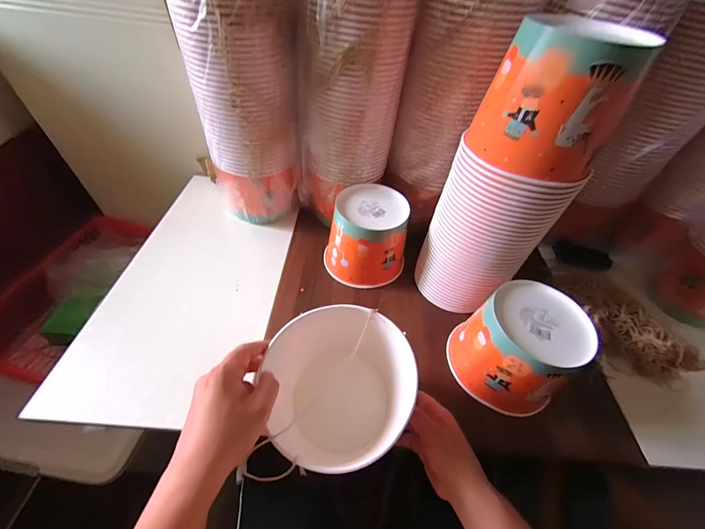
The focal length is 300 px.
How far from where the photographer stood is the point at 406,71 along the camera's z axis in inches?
18.98

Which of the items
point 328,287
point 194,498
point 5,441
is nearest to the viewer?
point 194,498

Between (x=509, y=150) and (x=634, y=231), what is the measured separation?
467 millimetres

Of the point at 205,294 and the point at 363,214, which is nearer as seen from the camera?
the point at 363,214

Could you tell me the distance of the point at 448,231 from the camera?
0.485m

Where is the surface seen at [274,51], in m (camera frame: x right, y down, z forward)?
(-0.113, -0.308, 0.435)

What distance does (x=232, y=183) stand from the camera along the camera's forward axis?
1.928 ft

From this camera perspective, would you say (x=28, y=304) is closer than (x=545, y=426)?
No

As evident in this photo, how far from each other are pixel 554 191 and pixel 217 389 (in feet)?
1.365

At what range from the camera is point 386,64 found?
17.24 inches

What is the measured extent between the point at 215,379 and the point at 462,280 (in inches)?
15.47

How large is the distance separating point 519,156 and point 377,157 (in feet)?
0.859

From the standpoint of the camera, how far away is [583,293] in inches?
21.60

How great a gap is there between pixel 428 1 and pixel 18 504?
148.3 cm

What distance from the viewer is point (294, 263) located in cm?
59.6

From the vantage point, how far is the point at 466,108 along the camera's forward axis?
469mm

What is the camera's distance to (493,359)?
402 millimetres

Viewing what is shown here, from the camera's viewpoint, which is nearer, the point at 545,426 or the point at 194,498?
the point at 194,498

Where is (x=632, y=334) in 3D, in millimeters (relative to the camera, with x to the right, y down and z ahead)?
(482, 121, 518)

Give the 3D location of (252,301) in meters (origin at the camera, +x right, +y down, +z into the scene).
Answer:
(-0.203, 0.075, 0.610)

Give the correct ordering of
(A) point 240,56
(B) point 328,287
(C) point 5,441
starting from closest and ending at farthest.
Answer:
(A) point 240,56 → (B) point 328,287 → (C) point 5,441

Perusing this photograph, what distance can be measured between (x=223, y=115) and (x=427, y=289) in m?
0.458

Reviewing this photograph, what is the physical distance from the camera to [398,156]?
0.571m
